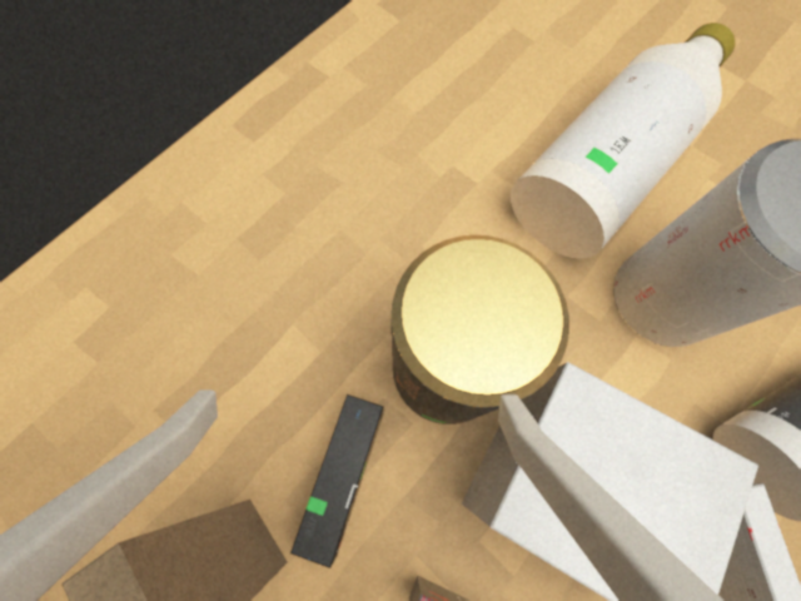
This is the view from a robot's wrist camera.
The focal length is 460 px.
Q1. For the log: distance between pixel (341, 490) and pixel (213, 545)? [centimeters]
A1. 7

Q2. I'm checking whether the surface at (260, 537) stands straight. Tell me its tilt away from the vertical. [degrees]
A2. 0

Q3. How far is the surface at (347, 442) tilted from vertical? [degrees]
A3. 90

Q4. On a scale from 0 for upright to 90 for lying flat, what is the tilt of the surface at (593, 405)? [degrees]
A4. 90

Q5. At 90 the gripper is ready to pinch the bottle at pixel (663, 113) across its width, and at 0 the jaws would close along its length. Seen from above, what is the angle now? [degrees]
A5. 48

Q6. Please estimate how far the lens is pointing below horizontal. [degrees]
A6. 72

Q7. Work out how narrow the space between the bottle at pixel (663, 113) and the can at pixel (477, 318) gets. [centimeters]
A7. 7

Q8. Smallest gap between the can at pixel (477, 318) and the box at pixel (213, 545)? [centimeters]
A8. 10

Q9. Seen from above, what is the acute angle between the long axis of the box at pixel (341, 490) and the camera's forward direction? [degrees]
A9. 16

